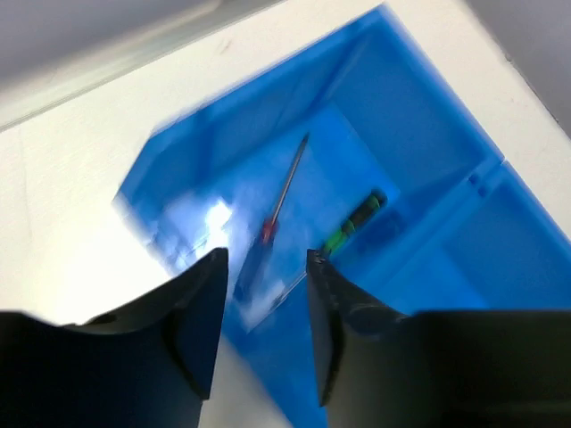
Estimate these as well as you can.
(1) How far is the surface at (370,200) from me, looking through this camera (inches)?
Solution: About 13.4 inches.
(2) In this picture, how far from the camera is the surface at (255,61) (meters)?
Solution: The depth is 0.348 meters.
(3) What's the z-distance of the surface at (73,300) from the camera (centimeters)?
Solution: About 26.1 centimeters from the camera.
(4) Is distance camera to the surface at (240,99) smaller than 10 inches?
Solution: yes
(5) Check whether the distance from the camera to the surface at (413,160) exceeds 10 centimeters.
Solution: yes
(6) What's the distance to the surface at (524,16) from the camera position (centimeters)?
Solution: It's about 45.5 centimeters away.
